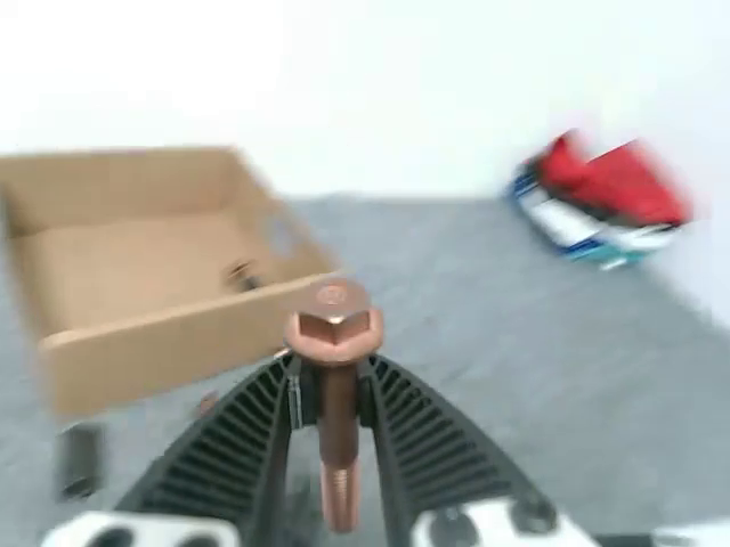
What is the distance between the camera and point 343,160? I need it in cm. Roughly 56.5 centimetres.
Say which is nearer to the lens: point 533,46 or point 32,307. Point 32,307.
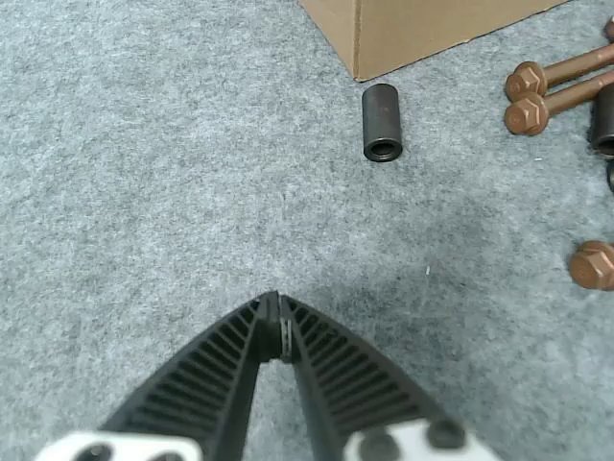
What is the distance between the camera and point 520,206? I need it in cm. Roughly 19.4 centimetres.
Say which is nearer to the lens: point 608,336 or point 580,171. Point 608,336.
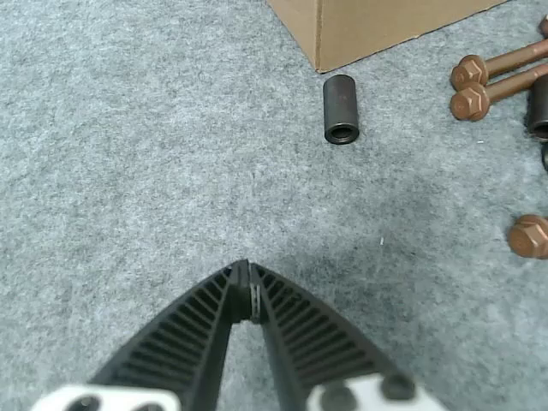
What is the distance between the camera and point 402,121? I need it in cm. Roughly 21.4 centimetres.
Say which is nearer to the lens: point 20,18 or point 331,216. Point 331,216.
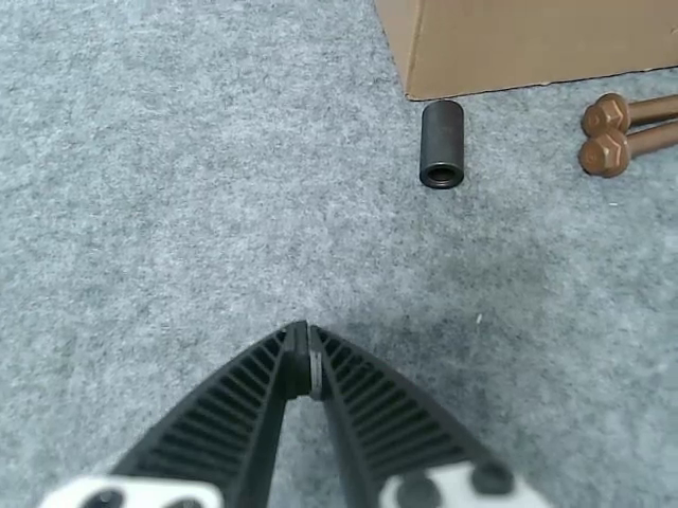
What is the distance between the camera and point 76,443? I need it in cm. Roughly 16.0 centimetres.
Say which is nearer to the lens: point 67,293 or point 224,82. Point 67,293.
